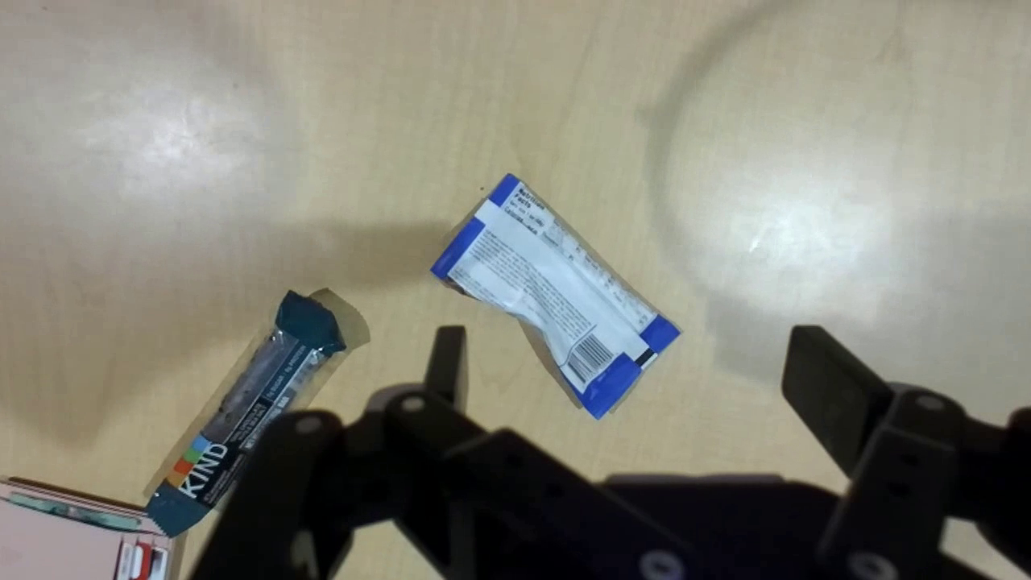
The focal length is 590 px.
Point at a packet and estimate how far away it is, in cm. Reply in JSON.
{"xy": [556, 294], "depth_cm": 33.4}
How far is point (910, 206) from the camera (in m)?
0.349
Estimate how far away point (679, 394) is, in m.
0.365
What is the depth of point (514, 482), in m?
0.087
